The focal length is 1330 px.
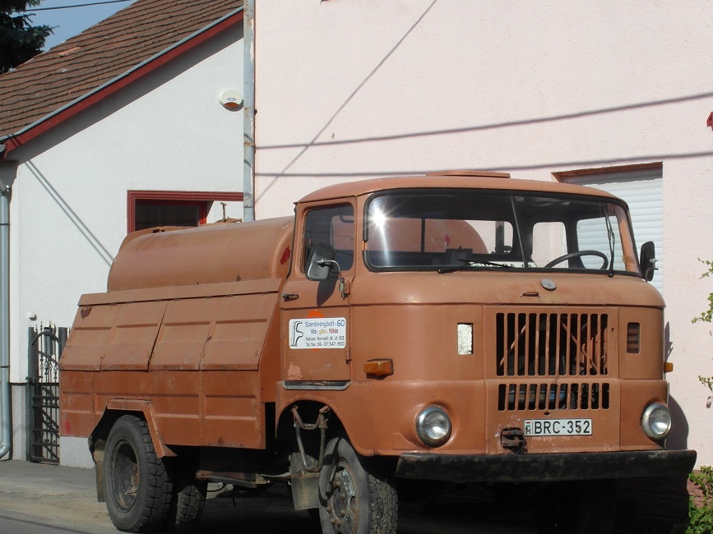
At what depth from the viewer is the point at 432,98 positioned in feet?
43.3

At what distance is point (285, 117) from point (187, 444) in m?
5.38

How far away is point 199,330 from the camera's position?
1065 centimetres

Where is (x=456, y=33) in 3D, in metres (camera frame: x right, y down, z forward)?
(0.98, -2.28, 12.99)

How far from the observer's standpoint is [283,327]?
9722mm

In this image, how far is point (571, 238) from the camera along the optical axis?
31.7ft

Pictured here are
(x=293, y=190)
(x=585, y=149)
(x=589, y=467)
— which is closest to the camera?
(x=589, y=467)

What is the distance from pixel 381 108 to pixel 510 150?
190cm

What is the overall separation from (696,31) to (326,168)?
4.74 meters

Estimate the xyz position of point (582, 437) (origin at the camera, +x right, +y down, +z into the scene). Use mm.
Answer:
(1517, 1144, 8865)

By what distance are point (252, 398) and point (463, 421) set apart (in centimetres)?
194

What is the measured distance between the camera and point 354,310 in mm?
8973

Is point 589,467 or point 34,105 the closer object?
point 589,467

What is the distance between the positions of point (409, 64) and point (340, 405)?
17.8ft

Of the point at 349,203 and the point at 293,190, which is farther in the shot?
the point at 293,190

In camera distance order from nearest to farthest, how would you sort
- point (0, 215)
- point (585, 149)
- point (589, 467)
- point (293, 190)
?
point (589, 467) < point (585, 149) < point (293, 190) < point (0, 215)

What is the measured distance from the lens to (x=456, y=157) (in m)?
12.9

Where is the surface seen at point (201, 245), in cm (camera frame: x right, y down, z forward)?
(-131, -18, 1123)

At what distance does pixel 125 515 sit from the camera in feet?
37.4

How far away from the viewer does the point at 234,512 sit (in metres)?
13.1

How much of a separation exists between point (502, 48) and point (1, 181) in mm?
8886

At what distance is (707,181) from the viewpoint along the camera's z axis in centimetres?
1077

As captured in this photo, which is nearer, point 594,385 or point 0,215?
point 594,385
